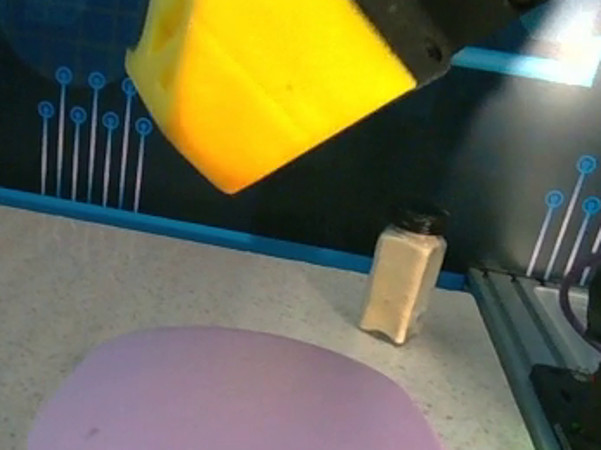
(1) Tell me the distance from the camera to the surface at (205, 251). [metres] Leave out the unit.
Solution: 0.647
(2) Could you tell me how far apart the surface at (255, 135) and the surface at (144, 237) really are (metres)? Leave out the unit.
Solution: 0.562
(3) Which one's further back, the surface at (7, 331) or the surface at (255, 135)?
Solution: surface at (7, 331)
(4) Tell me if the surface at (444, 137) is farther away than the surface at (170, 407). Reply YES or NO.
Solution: YES
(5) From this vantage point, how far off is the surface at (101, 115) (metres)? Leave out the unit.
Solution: 0.715
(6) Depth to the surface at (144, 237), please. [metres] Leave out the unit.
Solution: 0.654
